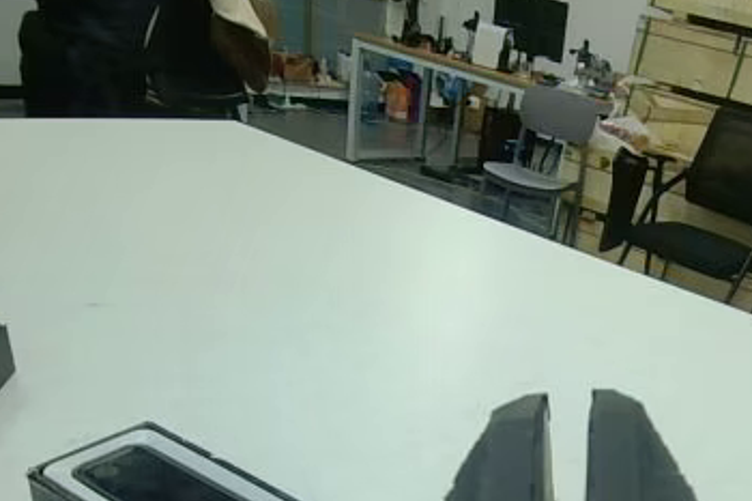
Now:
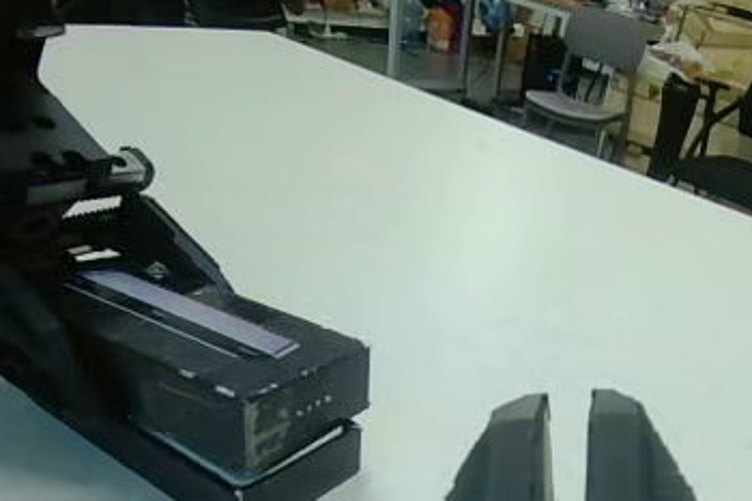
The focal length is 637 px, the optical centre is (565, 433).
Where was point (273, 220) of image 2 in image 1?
[249, 315]
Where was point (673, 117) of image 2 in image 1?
[624, 186]
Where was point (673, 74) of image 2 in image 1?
[622, 148]
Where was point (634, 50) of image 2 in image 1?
[585, 124]
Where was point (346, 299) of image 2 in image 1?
[321, 393]
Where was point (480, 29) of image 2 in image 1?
[437, 101]
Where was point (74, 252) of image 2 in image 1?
moved
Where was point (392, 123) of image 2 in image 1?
[358, 211]
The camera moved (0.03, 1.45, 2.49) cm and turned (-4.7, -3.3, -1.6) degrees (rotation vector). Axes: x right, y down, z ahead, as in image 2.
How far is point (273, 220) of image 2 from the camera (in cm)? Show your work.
In image 1: (249, 315)
Lens distortion: small
With the camera's turn undone = (249, 315) rotated by (4.7, 3.3, 1.6) degrees = (292, 256)
Shift in y = 256 - 220 = 36 px
Pixels from centre = 256 - 433 = -177 px
Depth = (focal length * move down - pixels from centre * move ahead) / shift = (637 * 1.45 - (-177) * 2.49) / 36 = (923.65 - (-440.73)) / 36 = 1364.38 / 36 = 37.9 cm
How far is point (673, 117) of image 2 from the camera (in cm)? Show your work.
In image 1: (624, 186)
Lens distortion: small
With the camera's turn undone = (624, 186) rotated by (4.7, 3.3, 1.6) degrees = (672, 124)
Shift in y = 124 - 117 = 7 px, too small to triangulate
Estimated depth ~ 224.4 cm
